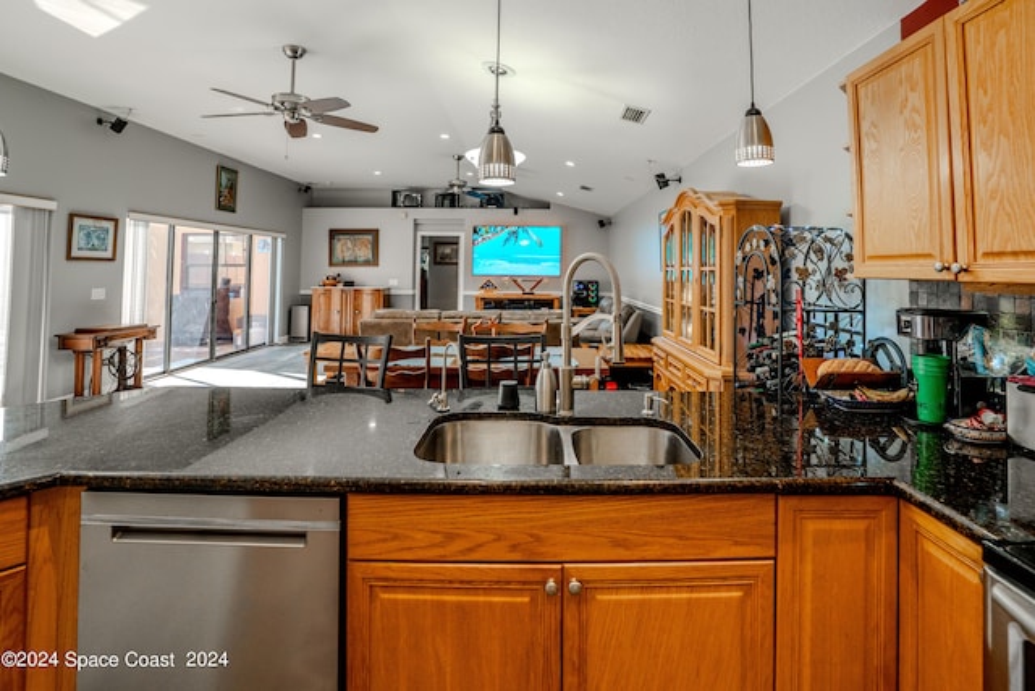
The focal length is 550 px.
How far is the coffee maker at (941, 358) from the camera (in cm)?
163.0
